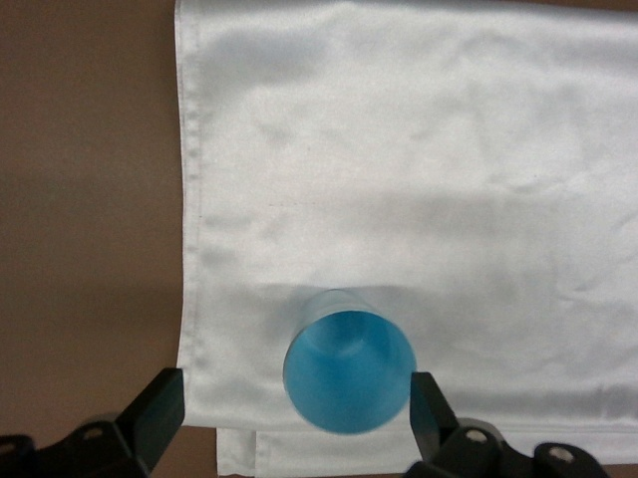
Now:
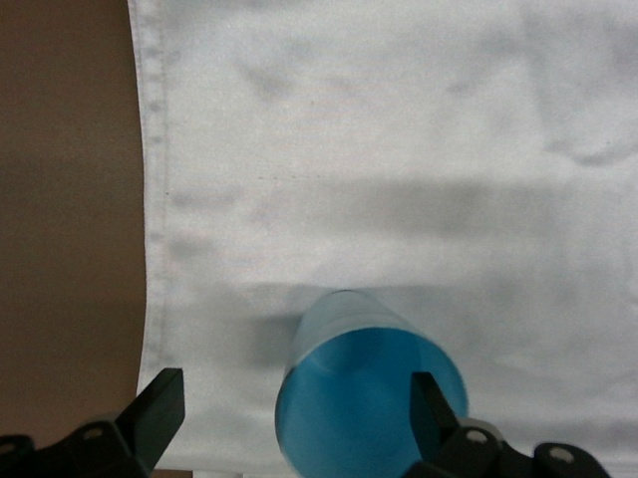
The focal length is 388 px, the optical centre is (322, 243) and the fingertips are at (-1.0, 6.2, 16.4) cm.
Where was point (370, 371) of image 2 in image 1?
[352, 353]
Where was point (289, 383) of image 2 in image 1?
[290, 360]
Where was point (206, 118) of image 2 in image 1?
[230, 160]
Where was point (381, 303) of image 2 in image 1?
[362, 299]
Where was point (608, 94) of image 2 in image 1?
[534, 139]
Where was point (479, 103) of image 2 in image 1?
[435, 147]
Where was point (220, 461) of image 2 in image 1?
[239, 419]
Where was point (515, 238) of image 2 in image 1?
[466, 249]
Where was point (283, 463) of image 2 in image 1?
[288, 422]
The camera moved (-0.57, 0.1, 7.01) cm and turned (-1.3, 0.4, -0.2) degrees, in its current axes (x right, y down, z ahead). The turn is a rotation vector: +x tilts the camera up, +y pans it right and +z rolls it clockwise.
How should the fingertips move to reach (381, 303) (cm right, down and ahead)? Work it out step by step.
Same point in image 1: (362, 299)
Lens distortion: small
Corrected for the turn = (362, 299) rotated by (1.3, -0.4, 0.2) degrees = (359, 290)
Disparity in x = 359 - 381 = -22 px
Pixels from centre = 359 - 322 = 37 px
Depth = (focal length * move right - pixels from centre * move ahead) / disparity = (388 * (-0.57) - 37 * 7.01) / (-22) = (-221.16 - 259.37) / (-22) = -480.53 / (-22) = 21.8 cm
Right of the camera = (x - centre x) * depth / focal length = (381 - 322) * 21.8 / 388 = 3.3 cm
Down from the camera = (y - centre y) * depth / focal length = (303 - 243) * 21.8 / 388 = 3.4 cm
From the fingertips = (right, down, depth) - fingertips = (3.3, 3.4, 21.8) - (-1.0, 6.2, 16.4) = (4.3, -2.8, 5.4) cm
Is that point where the fingertips would close? no
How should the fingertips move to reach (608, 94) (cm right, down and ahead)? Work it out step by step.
Same point in image 1: (534, 139)
Lens distortion: small
Corrected for the turn = (534, 139) rotated by (1.3, -0.4, 0.2) degrees = (532, 131)
Disparity in x = 532 - 608 = -76 px
Pixels from centre = 532 - 322 = 210 px
Depth = (focal length * move right - pixels from centre * move ahead) / disparity = (388 * (-0.57) - 210 * 7.01) / (-76) = (-221.16 - 1472.1) / (-76) = -1693.26 / (-76) = 22.3 cm
Right of the camera ≈ 16.7 cm
Down from the camera ≈ -8.7 cm
From the fingertips = (right, down, depth) - fingertips = (16.7, -8.7, 22.3) - (-1.0, 6.2, 16.4) = (17.7, -14.9, 5.9) cm
Is that point where the fingertips would close? no
